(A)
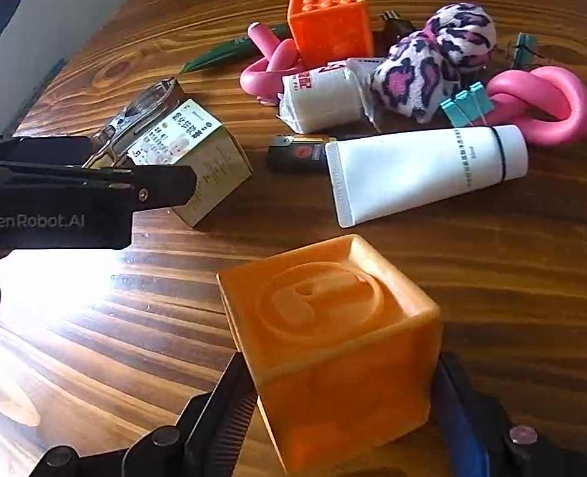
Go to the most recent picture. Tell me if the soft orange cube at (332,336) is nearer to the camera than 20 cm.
yes
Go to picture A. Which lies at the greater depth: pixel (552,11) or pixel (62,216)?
pixel (552,11)
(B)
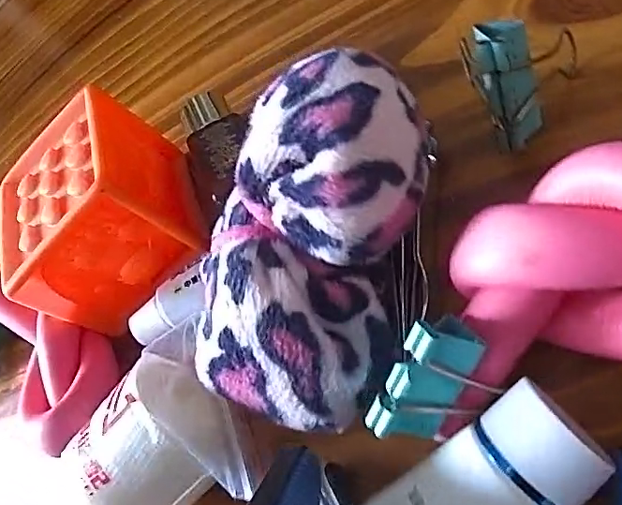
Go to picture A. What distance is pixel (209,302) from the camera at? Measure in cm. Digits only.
20
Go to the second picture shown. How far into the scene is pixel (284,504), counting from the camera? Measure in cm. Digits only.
10
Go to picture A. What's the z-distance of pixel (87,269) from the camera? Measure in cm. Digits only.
24
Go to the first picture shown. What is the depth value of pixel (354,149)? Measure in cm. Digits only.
19
